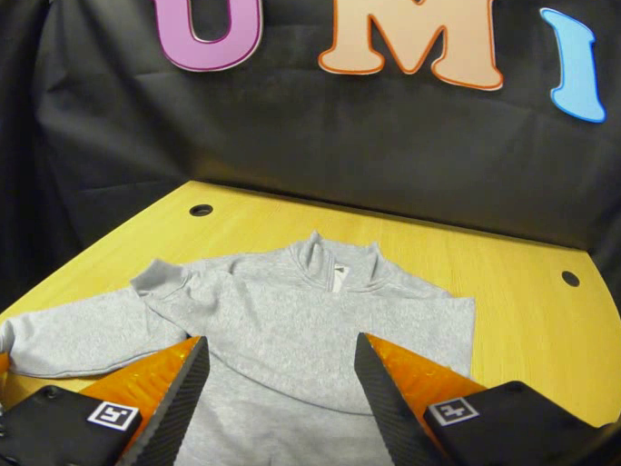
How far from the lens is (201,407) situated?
10.20 inches

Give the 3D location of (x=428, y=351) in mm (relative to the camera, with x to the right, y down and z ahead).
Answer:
(163, 183, 347)

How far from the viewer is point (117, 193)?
664 mm

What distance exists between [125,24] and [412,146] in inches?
26.76

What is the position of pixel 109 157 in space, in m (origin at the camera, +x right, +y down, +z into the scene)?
(-0.517, -0.218, 0.600)

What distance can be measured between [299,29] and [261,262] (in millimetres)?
520

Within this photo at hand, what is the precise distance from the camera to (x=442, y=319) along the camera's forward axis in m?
0.389

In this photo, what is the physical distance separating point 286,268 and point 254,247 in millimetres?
85

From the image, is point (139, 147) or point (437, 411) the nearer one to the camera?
point (437, 411)

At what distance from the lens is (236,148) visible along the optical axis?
64.2 centimetres

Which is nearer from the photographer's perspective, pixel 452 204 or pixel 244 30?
pixel 244 30

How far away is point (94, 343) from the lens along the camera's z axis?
297 mm

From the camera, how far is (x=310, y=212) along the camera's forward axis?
659 millimetres

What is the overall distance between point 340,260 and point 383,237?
0.443 ft

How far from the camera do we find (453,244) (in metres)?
0.592

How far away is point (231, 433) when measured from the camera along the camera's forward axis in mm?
231

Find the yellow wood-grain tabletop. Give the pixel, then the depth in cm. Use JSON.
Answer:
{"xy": [517, 293], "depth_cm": 46.3}

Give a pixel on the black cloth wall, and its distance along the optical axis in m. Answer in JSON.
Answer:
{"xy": [336, 139], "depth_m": 0.582}

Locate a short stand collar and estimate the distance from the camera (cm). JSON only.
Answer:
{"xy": [317, 262], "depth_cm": 50.6}

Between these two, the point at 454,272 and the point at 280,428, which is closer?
the point at 280,428
